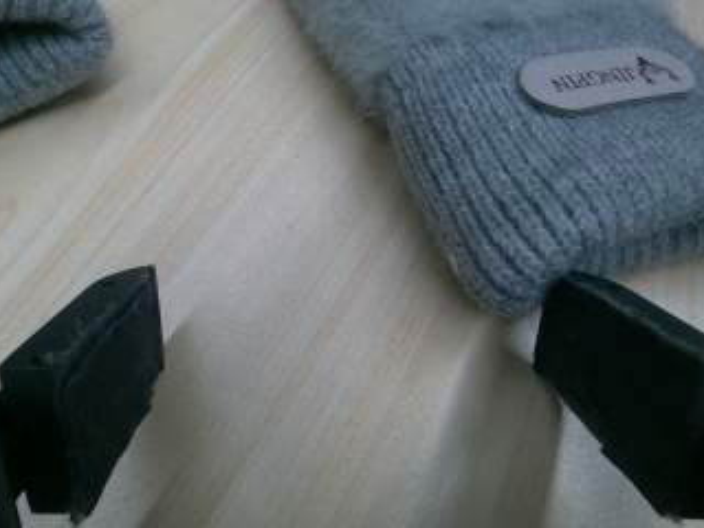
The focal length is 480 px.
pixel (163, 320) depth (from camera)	10.6 cm
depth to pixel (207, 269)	11.3 cm
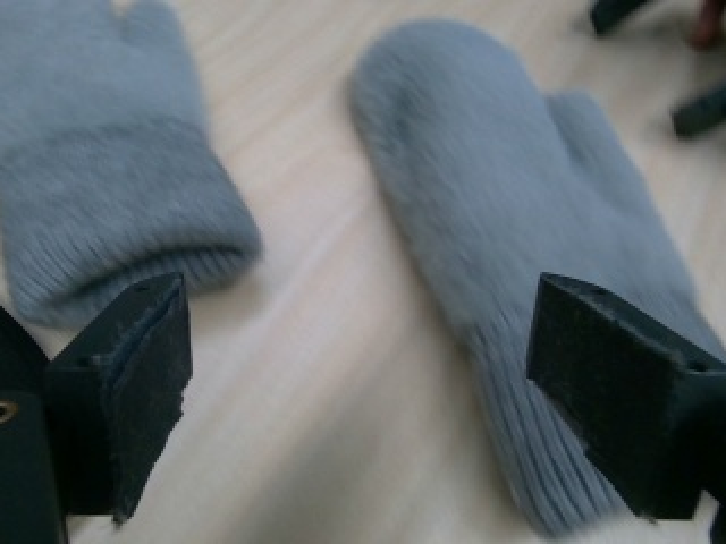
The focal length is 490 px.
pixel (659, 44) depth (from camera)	30.2 cm
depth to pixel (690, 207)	23.3 cm
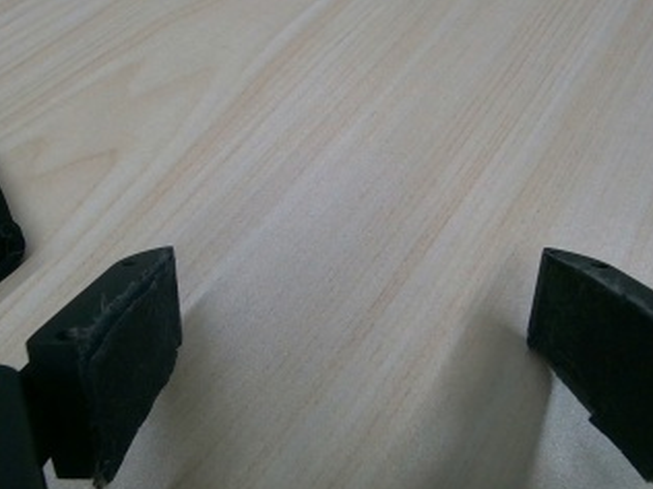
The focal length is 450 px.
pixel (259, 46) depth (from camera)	15.0 cm
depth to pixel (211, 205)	12.1 cm
